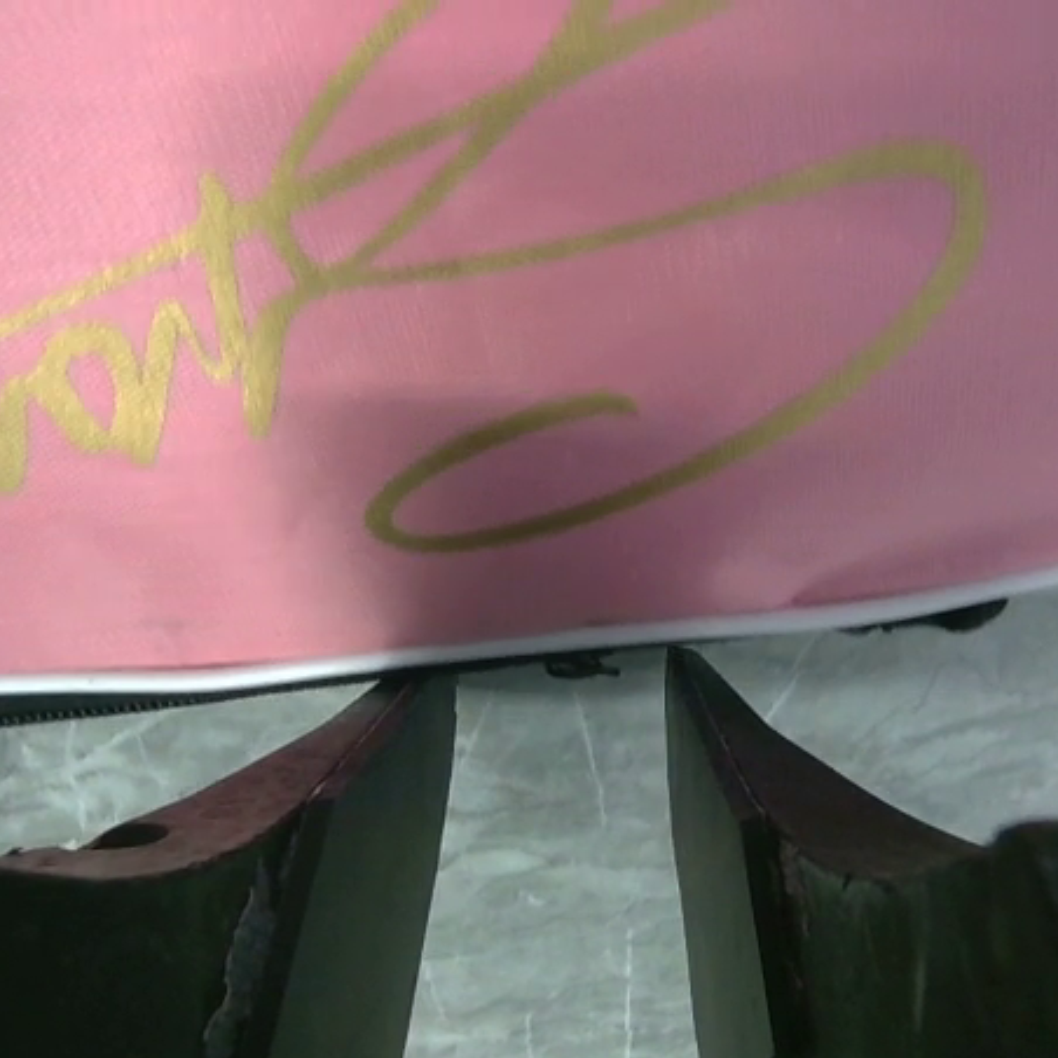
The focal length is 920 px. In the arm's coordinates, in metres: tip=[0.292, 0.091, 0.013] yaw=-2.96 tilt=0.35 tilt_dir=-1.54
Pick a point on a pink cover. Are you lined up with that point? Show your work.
Pink cover: at (277, 328)
Going straight down, the gripper lands at: (556, 658)
Gap right in the picture ≈ -0.025 m
Gap up in the picture ≈ 0.067 m
Picture right, in the arm's axes = (cos(yaw), sin(yaw)) = (cos(-2.96), sin(-2.96)) = (-0.984, -0.181)
Picture up, in the arm's axes = (-sin(yaw), cos(yaw)) = (0.181, -0.984)
Move = gap right × picture right + gap up × picture up = -0.025 × (-0.984, -0.181) + 0.067 × (0.181, -0.984) = (0.037, -0.061) m
New position = tip + move = (0.292, 0.091) + (0.037, -0.061) = (0.329, 0.030) m
Length of the move = √(0.037² + (-0.061)²) = 0.071 m
Lined up (within 0.02 m)? 0.071 ≥ 0.02, so no
